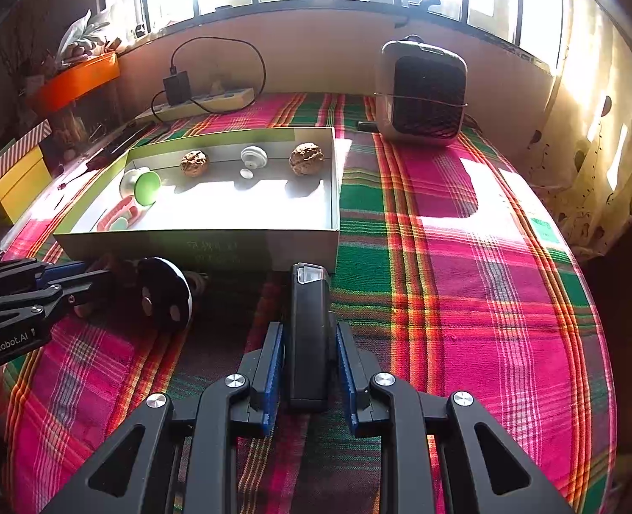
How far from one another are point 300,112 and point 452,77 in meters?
0.238

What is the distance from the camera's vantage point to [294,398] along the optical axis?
0.089m

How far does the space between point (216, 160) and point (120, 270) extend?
0.520 feet

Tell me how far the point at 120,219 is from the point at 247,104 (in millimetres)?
340

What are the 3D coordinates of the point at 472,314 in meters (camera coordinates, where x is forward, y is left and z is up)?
(0.138, -0.097, -0.034)

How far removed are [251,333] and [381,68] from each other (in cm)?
29.7

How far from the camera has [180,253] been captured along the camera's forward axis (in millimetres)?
147

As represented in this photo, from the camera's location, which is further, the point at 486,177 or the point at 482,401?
the point at 486,177

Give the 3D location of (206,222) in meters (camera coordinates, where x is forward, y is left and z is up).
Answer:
(0.190, 0.086, 0.028)

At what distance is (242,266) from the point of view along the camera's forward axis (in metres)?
0.155

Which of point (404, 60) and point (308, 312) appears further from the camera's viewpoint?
point (404, 60)

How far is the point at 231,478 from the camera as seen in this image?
0.138ft

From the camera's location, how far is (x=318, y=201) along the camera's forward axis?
0.668ft

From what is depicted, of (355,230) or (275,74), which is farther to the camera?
(275,74)

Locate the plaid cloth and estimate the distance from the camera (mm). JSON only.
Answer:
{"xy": [456, 257], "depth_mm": 169}

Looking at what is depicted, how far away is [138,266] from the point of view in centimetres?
12.7

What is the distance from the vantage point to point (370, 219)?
19.3cm

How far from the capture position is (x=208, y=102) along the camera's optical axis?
1.252 feet
